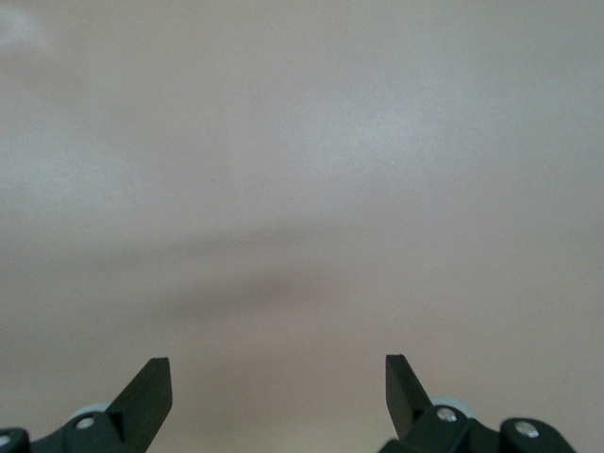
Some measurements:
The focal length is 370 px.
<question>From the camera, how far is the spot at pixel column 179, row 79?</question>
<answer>Around 586 mm</answer>
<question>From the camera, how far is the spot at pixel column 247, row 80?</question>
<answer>Around 583 mm</answer>
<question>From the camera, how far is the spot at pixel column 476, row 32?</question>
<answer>Around 560 mm</answer>
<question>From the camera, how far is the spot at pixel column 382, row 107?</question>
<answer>Around 580 mm</answer>
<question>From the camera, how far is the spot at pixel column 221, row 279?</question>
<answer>Around 627 mm</answer>
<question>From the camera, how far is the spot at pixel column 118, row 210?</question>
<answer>Around 618 mm</answer>
